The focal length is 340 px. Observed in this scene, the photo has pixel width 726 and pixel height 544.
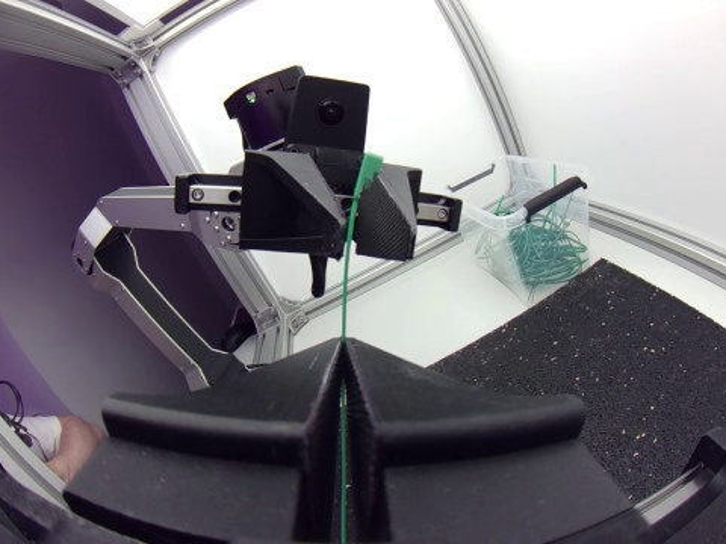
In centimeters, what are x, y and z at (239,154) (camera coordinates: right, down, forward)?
(-27.5, -26.2, 70.5)

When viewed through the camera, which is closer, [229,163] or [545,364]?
[545,364]

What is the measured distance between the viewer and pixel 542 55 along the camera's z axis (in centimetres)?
49.7

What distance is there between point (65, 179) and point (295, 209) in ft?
5.517

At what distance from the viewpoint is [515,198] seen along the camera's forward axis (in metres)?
0.682

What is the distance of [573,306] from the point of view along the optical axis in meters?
0.439

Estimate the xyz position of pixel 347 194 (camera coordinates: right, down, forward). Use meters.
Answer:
(-0.009, -0.043, 0.188)

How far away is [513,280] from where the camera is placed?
1.696 feet

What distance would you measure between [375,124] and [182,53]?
0.491 metres

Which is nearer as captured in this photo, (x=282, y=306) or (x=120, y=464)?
(x=120, y=464)

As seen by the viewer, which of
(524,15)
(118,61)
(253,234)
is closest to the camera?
(253,234)

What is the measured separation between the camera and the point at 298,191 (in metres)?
0.137

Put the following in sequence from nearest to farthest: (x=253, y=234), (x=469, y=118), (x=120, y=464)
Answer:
(x=120, y=464)
(x=253, y=234)
(x=469, y=118)

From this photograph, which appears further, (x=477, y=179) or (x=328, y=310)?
(x=328, y=310)

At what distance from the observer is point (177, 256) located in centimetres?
181.7

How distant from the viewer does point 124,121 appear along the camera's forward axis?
1562mm

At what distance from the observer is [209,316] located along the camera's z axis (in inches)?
75.90

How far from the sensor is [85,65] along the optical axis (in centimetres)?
41.8

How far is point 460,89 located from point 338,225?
761 mm

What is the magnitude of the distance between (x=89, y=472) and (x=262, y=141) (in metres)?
0.254

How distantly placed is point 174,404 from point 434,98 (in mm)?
823

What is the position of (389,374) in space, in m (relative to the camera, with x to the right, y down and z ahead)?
(0.006, 0.021, 0.068)

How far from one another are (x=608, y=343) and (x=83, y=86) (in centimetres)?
234.6
